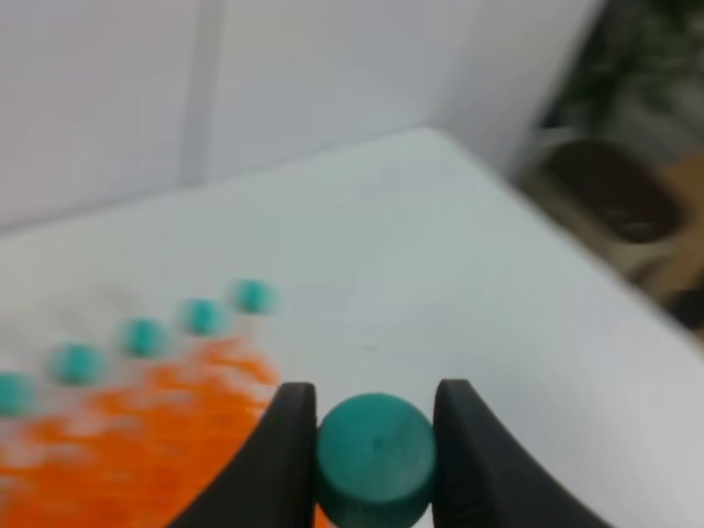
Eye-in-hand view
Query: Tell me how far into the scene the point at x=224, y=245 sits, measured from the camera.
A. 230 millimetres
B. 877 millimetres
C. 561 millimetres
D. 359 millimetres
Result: C
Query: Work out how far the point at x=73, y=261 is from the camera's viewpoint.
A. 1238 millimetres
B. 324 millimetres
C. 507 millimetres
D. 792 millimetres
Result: C
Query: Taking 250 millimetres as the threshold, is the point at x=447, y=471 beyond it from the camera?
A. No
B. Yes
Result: A
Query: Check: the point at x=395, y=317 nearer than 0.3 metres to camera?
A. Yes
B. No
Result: B
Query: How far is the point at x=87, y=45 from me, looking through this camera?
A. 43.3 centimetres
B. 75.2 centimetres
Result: A
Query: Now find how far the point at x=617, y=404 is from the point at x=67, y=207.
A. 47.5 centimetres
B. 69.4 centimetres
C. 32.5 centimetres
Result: A
